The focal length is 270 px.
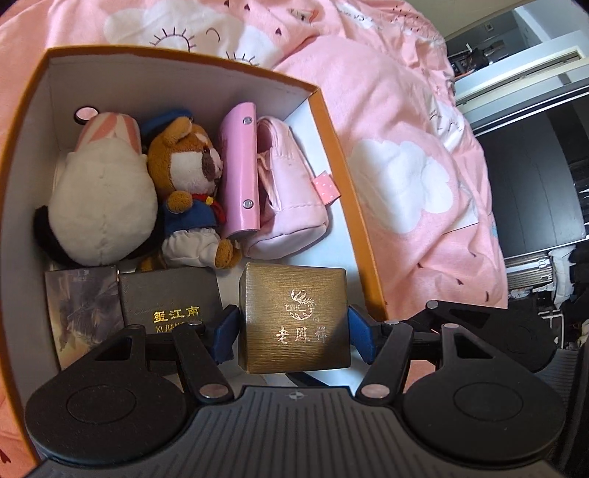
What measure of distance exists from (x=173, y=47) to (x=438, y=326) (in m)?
0.345

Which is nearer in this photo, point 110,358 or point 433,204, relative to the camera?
point 110,358

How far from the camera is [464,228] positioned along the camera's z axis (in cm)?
31.8

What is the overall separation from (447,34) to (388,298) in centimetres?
246.5

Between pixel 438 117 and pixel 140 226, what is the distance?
1.952 feet

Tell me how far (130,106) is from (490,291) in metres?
0.442

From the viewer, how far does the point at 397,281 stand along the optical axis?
10.73 inches

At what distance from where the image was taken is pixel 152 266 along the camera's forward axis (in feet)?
0.620

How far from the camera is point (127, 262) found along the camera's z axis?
17.4cm

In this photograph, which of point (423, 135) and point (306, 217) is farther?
point (423, 135)

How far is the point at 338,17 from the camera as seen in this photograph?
1.371ft

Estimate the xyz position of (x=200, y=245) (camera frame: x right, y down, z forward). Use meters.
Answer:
(-0.067, 0.000, 0.185)

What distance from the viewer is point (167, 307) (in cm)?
17.1

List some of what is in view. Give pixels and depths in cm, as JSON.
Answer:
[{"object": "pink case", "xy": [239, 165], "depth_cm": 18.7}, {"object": "pink quilt", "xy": [398, 121], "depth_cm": 31.4}, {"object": "orange box", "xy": [360, 225], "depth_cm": 18.6}, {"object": "pale pink pouch", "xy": [290, 191], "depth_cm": 19.0}, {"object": "dark wallet box", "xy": [172, 298], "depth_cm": 17.5}, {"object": "picture card", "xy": [81, 305], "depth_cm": 13.9}]

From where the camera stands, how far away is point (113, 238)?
0.143 m

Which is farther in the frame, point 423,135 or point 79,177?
point 423,135

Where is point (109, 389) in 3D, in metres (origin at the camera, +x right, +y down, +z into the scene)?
(-0.046, 0.036, 0.050)

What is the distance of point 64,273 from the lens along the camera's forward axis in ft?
0.444
